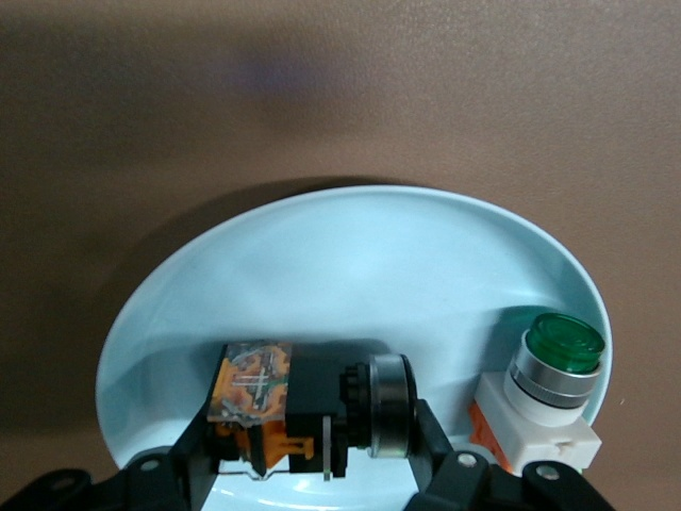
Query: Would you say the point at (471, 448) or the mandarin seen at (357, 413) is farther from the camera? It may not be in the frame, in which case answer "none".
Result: none
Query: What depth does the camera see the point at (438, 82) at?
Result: 0.116 metres
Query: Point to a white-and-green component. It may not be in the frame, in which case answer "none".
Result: (548, 382)
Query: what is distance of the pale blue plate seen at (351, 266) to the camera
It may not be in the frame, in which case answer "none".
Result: 0.140 metres
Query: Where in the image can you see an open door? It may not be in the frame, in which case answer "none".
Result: none
